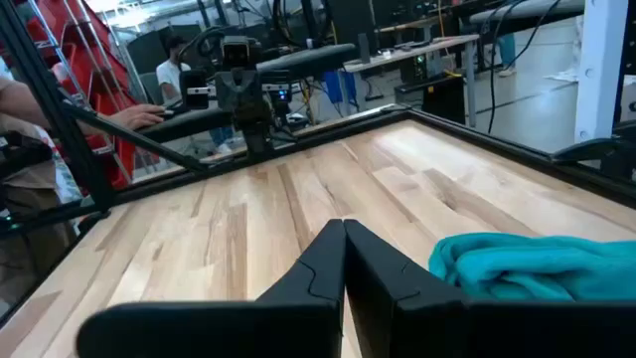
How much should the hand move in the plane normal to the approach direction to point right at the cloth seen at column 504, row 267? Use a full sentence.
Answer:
The end effector points straight at the cloth seen at column 504, row 267 after shifting 131 millimeters to the right and 90 millimeters down.
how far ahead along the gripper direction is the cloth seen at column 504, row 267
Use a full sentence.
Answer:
Depth-wise, along the approach, the cloth seen at column 504, row 267 lies in front of the fingers by 106 millimeters.
